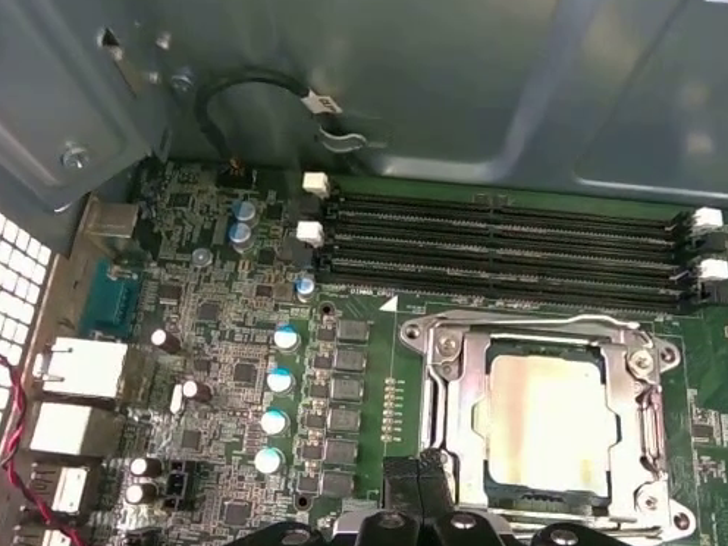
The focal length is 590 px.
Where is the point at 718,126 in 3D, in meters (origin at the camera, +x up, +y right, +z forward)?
(0.048, 0.117, 0.185)

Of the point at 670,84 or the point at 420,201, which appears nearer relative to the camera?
the point at 670,84

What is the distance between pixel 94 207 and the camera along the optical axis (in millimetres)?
201

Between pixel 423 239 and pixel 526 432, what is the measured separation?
0.258ft

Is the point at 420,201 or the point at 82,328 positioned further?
the point at 420,201

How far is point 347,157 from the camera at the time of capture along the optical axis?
227 millimetres

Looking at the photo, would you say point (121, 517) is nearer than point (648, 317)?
Yes

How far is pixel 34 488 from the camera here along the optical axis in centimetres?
18.1

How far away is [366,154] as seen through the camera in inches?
8.92

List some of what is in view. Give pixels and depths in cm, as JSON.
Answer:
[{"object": "closed cover", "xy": [449, 402], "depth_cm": 20.0}, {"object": "socket", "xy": [548, 416], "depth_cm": 19.6}]

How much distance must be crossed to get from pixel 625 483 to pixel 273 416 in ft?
0.388

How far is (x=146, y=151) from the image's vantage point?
183 mm

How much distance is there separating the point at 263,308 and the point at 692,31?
0.528ft

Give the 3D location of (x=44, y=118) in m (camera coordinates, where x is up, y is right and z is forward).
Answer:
(0.039, -0.079, 0.145)

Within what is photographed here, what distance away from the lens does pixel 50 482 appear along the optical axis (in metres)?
0.182

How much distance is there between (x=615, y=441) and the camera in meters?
0.195

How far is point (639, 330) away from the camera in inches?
8.24

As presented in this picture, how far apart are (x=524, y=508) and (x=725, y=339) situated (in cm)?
10.0
